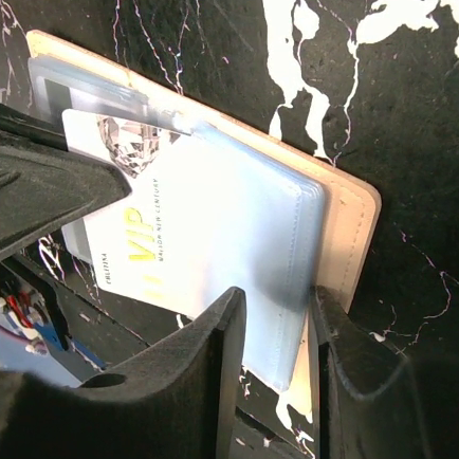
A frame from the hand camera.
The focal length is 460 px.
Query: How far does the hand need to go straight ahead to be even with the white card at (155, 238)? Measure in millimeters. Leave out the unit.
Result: 33
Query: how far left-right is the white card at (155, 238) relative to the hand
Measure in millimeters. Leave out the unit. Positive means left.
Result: 47
